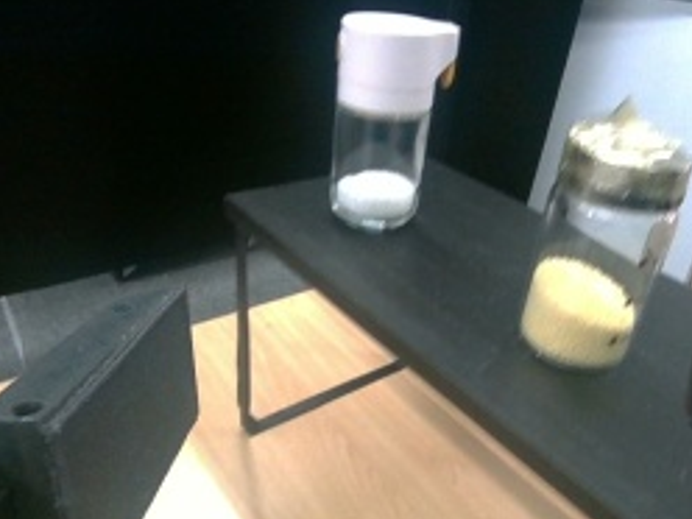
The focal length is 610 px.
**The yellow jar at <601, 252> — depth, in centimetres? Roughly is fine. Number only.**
26

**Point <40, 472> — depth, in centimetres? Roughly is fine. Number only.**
6

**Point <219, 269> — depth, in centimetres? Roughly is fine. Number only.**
193

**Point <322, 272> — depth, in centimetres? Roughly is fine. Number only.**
36

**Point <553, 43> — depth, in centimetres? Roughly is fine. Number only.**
163

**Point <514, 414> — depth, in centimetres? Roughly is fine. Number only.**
26

